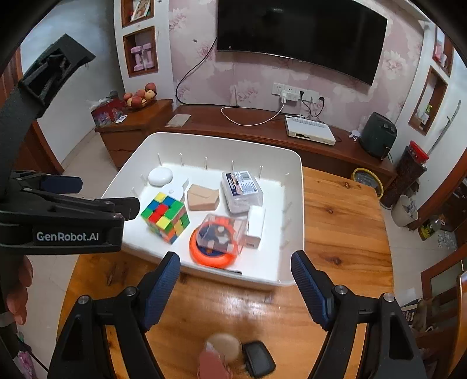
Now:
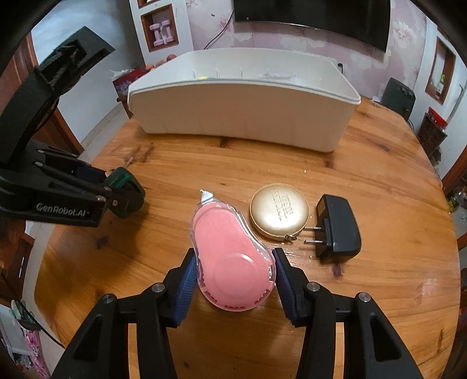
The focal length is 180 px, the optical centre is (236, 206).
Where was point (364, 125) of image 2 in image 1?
[323, 231]
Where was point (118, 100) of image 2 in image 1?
[96, 130]
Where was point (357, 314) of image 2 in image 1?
on the gripper
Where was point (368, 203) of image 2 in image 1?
[294, 330]
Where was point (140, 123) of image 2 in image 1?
hidden
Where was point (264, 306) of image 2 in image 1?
out of view
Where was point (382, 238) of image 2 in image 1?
[299, 354]
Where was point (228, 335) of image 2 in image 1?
out of view
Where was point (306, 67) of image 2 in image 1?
[274, 161]
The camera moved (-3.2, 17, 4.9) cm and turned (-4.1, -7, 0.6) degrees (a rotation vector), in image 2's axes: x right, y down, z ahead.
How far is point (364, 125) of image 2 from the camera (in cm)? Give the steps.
Same point in image 1: (323, 231)
Lens distortion: too large to triangulate
Depth by eye ≈ 23.9 cm
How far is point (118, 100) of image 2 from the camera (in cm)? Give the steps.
Same point in image 1: (96, 130)
Lens distortion: too large to triangulate
Depth by eye ≈ 89.7 cm
